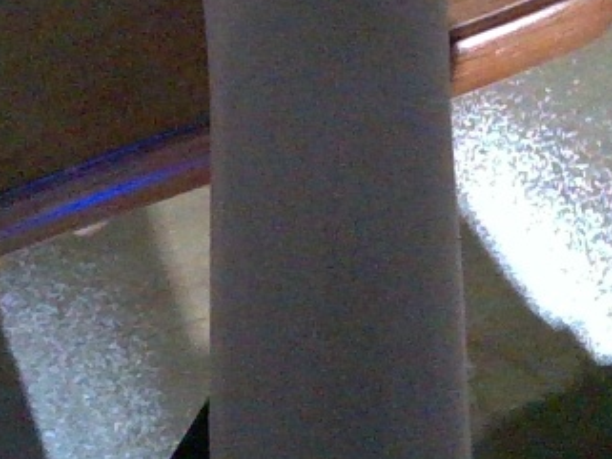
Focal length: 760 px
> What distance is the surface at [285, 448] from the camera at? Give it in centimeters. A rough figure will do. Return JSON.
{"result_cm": 6}
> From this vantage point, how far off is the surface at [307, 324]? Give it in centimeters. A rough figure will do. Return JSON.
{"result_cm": 7}
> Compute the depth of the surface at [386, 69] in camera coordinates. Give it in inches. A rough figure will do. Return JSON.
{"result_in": 3}
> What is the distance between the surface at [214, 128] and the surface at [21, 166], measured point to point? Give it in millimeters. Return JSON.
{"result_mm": 94}
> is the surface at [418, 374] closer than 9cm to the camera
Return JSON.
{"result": true}
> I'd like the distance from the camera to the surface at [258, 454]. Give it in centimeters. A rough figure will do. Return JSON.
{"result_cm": 7}
